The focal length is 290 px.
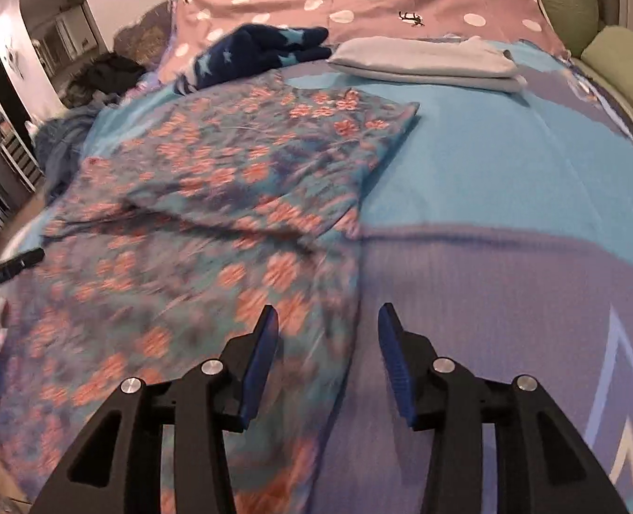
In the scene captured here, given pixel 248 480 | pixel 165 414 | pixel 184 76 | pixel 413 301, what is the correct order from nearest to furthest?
pixel 165 414 → pixel 248 480 → pixel 413 301 → pixel 184 76

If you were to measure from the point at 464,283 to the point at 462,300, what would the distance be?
10 millimetres

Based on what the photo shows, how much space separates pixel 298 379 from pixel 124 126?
3.344 ft

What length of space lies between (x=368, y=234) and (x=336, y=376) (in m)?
0.090

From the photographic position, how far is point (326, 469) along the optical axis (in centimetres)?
10.3

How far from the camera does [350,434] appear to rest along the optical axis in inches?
4.35

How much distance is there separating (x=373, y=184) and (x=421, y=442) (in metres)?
0.166

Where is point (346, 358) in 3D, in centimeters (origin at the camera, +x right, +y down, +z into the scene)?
(1.4, 4.7, 12.7)

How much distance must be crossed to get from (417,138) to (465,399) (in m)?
0.214

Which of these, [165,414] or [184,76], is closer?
[165,414]

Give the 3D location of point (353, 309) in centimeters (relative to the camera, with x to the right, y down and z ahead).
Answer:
(1.8, 2.6, 14.1)

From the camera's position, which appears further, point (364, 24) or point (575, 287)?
point (364, 24)

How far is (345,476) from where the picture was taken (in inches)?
3.88

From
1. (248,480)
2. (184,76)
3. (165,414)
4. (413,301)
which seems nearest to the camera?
(165,414)

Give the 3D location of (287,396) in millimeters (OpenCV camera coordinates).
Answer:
(-14, 63, 119)

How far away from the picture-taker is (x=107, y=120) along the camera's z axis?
0.736 meters

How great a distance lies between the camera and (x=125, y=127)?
74.1cm

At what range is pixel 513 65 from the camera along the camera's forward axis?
220 mm

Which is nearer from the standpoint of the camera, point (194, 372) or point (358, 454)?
point (194, 372)

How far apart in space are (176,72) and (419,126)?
3.506 feet

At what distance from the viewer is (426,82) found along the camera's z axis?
27.3 centimetres

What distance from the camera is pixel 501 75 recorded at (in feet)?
0.746

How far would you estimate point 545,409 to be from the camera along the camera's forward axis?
0.170 feet
